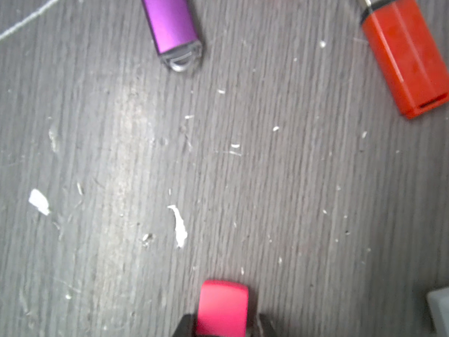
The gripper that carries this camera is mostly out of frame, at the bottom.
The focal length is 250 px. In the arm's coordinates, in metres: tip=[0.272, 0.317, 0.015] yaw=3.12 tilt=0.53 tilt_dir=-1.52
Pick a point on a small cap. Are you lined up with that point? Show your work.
Small cap: pixel (222, 303)
Going straight down, the gripper lands at: (230, 325)
Gap right in the picture ≈ -0.002 m
Gap up in the picture ≈ 0.011 m
Picture right, in the arm's axes = (cos(yaw), sin(yaw)) = (cos(3.12), sin(3.12)) = (-1.000, 0.022)
Picture up, in the arm's axes = (-sin(yaw), cos(yaw)) = (-0.022, -1.000)
Move = gap right × picture right + gap up × picture up = -0.002 × (-1.000, 0.022) + 0.011 × (-0.022, -1.000) = (0.002, -0.011) m
New position = tip + move = (0.272, 0.317) + (0.002, -0.011) = (0.274, 0.306) m
Length of the move = √(0.002² + (-0.011)²) = 0.011 m
Lined up (within 0.02 m)? 0.011 < 0.02, so yes
